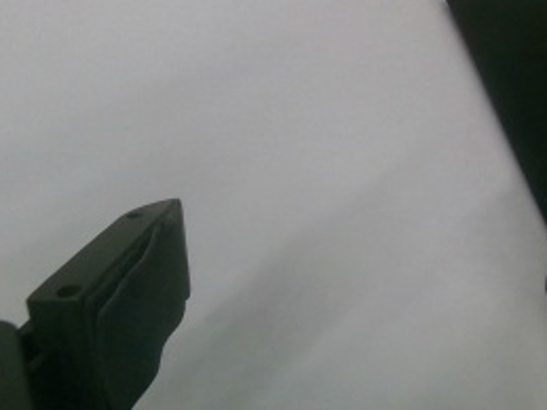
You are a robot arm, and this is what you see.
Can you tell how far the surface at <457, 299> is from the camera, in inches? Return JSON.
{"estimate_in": 5.8}

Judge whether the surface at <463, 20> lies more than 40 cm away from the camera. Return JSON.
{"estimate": false}

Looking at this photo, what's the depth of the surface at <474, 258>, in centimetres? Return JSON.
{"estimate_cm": 15.6}

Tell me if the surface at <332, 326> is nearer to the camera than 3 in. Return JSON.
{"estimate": false}

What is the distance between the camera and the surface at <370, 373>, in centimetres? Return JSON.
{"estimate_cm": 13.5}

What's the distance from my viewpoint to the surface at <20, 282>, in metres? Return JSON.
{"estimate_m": 0.140}

